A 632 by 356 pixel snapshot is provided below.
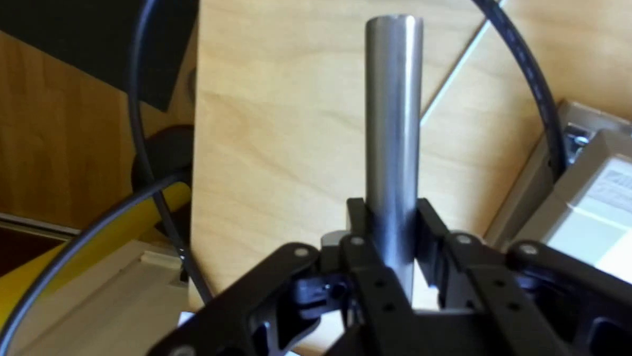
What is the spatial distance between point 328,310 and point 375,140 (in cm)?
6.4

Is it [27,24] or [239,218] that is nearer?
[239,218]

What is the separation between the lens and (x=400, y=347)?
7.4 cm

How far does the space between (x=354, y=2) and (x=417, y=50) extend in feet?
0.291

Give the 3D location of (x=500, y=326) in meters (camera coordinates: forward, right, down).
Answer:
(0.080, 0.038, 0.031)

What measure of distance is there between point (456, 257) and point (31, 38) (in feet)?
4.193

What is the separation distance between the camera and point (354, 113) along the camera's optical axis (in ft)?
0.753

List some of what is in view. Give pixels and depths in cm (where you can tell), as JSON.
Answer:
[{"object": "black cable", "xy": [530, 72]}, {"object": "steel handle", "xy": [394, 115], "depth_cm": 14.2}]

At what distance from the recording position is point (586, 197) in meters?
0.168

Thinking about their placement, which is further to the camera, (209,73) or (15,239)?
(15,239)

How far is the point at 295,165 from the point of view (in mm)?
245

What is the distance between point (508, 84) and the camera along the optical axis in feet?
0.697

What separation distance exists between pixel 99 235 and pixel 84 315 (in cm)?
27.0

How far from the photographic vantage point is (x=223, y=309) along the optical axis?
0.095 meters

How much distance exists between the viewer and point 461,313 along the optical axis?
0.096m

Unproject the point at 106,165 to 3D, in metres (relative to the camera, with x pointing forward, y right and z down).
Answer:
(1.124, -0.600, -0.037)

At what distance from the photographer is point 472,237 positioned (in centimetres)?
12.8

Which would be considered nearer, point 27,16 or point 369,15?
point 369,15
